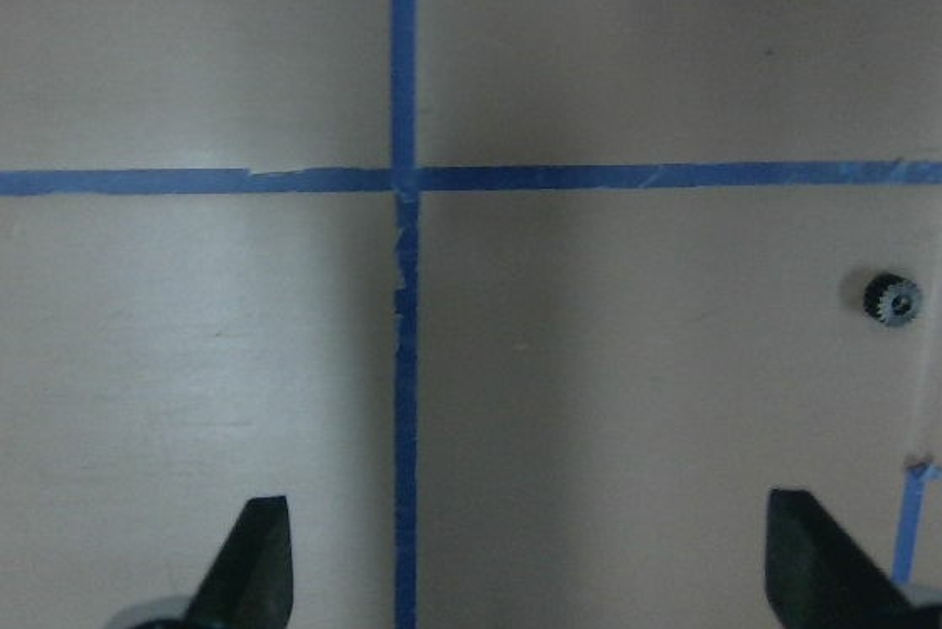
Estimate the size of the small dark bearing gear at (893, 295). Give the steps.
True size ≈ 2.3 cm
Opposite edges: (893, 275), (893, 326)
Apparent size = 326 − 275 = 51 px
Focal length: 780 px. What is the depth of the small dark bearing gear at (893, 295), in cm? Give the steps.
Depth = focal length × true size ÷ apparent size = 780 × 2.3 ÷ 51 = 35.2 cm
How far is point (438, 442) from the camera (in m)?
0.350
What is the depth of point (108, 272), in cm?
32.3
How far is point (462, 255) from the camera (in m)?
0.332
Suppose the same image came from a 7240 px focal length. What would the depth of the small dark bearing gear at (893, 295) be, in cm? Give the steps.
Depth = focal length × true size ÷ apparent size = 7240 × 2.3 ÷ 51 = 326.5 cm
